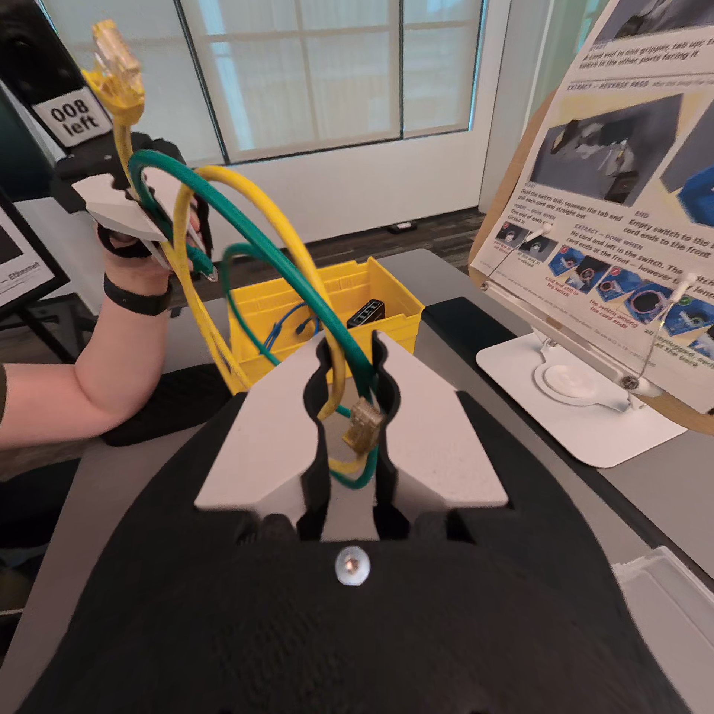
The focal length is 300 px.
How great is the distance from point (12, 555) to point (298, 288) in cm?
76.3

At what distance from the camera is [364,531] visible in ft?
1.031

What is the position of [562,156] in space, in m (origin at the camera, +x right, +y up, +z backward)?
(0.218, 0.213, -0.318)

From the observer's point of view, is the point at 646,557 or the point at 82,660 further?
the point at 646,557

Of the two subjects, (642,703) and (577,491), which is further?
(577,491)

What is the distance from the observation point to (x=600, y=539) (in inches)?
11.39

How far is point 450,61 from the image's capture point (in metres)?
2.526

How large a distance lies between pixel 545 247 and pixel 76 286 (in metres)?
2.880

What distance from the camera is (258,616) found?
0.147ft

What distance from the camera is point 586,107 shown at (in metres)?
0.294

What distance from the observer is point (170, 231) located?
18.2 centimetres

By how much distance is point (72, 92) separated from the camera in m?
0.216

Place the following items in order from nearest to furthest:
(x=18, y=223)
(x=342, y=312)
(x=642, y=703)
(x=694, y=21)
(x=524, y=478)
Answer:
(x=642, y=703) → (x=524, y=478) → (x=694, y=21) → (x=342, y=312) → (x=18, y=223)

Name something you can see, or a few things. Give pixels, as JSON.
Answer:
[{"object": "switch", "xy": [366, 314]}, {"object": "yellow bin", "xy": [390, 309]}, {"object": "yellow cord", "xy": [266, 203]}]

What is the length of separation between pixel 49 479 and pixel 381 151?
307.1 centimetres

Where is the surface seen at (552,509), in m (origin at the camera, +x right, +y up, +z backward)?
(0.041, -0.032, -0.063)

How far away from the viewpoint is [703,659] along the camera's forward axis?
226 millimetres

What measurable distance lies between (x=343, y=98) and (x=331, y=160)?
0.442m
